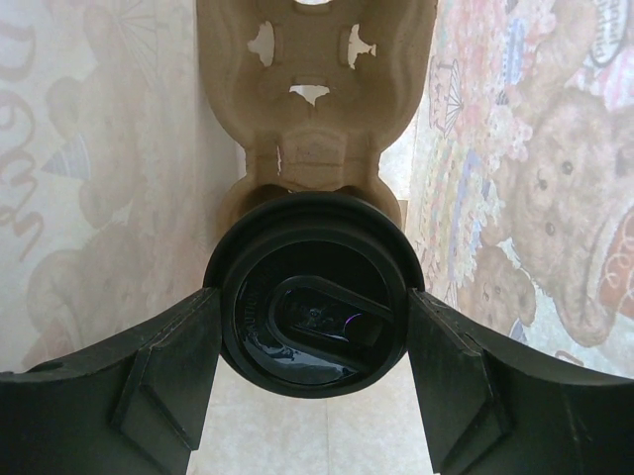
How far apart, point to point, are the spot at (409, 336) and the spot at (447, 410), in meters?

0.043 m

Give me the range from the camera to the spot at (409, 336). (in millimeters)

146 mm

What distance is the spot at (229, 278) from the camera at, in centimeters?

13.9 cm

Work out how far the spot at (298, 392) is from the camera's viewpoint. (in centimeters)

14.6 cm

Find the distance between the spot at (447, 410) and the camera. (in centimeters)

10.4 cm

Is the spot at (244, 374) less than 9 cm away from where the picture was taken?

no

